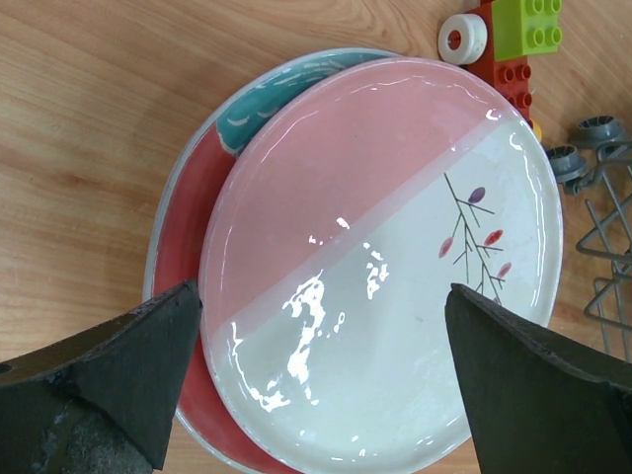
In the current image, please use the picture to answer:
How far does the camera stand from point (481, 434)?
0.374ft

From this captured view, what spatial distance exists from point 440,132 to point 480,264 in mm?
76

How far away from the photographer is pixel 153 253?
159 millimetres

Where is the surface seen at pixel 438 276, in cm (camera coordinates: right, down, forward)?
(6.4, 2.0, 22.1)

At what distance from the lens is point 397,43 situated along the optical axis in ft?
0.789

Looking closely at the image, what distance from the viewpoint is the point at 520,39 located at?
224 millimetres

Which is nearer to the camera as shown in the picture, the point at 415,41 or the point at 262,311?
the point at 262,311

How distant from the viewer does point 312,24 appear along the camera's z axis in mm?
214

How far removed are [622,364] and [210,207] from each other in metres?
0.139

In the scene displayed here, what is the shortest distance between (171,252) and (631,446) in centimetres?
14.5

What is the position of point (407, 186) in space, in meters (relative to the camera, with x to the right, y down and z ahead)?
(0.044, -0.025, 0.206)

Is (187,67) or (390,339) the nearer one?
(187,67)

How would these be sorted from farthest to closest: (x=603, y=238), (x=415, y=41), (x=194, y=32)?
(x=603, y=238) → (x=415, y=41) → (x=194, y=32)

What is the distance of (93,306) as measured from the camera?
18.4 centimetres

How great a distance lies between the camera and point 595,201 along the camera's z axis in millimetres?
365

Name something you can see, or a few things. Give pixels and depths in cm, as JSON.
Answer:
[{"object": "red plate", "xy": [181, 227], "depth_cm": 16.3}, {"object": "pink-and-white plate", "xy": [375, 248], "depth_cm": 20.4}]

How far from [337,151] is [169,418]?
4.81 inches

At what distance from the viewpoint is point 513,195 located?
0.770ft
